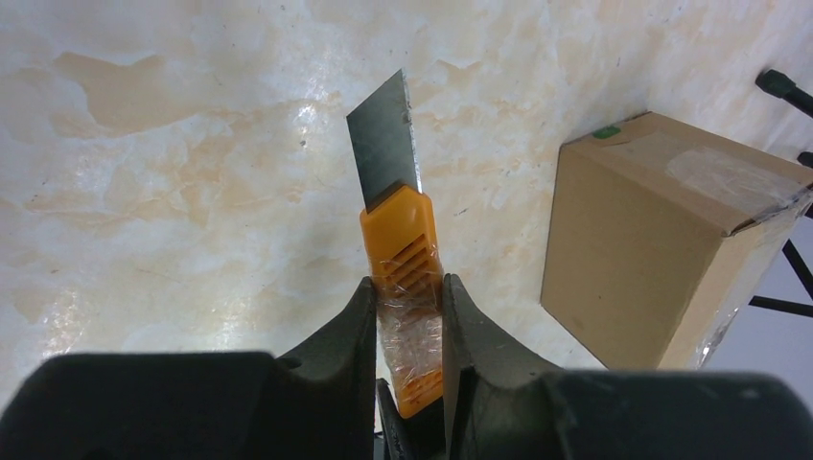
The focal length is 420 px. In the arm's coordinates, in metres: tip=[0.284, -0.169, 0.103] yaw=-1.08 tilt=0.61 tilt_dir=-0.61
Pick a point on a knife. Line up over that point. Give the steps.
Knife: pixel (401, 230)
Spot straight below the gripper: (413, 283)
Error right in the image: about -0.007 m
Error up in the image: about 0.027 m
Image right, in the arm's axes = (cos(yaw), sin(yaw)) = (cos(-1.08), sin(-1.08)) = (0.471, -0.882)
Image up, in the arm's axes = (-sin(yaw), cos(yaw)) = (0.882, 0.471)
Move = error right * image right + error up * image up = -0.007 * (0.471, -0.882) + 0.027 * (0.882, 0.471) = (0.021, 0.019) m
Target = tip + move = (0.284, -0.169) + (0.021, 0.019) = (0.305, -0.150) m
Distance to move = sqrt(0.021^2 + 0.019^2) = 0.028 m
Lined up before moving (within 0.02 m)? 0.028 >= 0.02, so no
